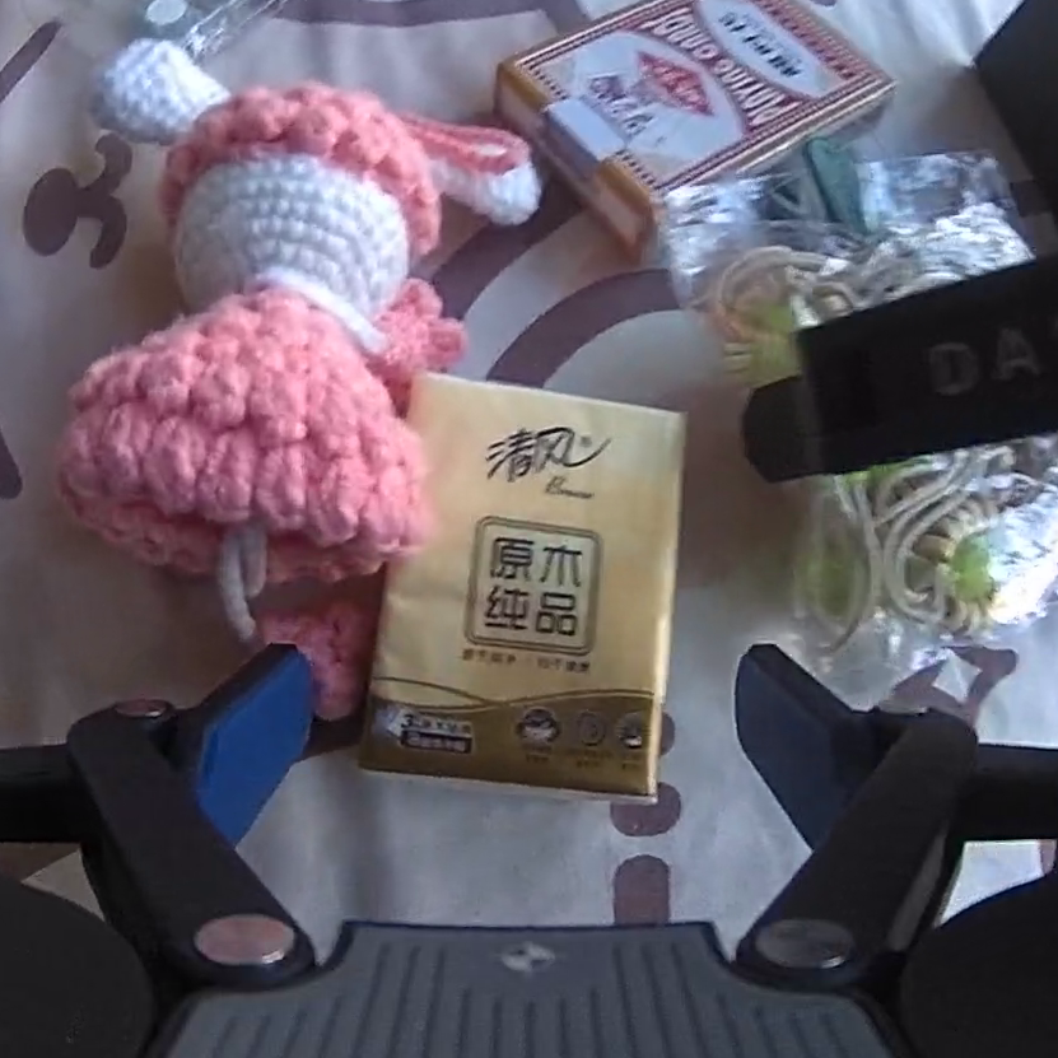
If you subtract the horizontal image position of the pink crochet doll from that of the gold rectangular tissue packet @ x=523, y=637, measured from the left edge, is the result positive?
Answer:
Yes.
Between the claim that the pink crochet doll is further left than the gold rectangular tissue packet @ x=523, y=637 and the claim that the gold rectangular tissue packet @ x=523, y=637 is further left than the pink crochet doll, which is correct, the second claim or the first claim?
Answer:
The first claim.
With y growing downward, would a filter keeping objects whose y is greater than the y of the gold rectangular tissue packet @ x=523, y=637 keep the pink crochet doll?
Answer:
No.
